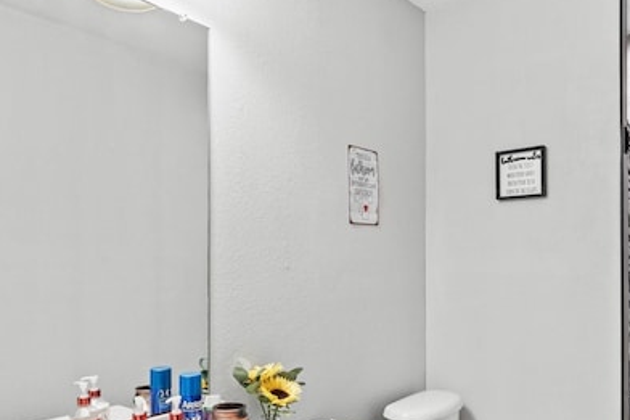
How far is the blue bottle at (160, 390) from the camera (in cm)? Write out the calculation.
Edge pixels: (160, 366), (160, 414)
Physical span ≈ 13.0 cm
Span in the image = 414 - 366 = 48 px
Focal length ≈ 570 px
Depth = focal length * physical span / span in the image = 570 * 13.0 / 48 = 154.4 cm
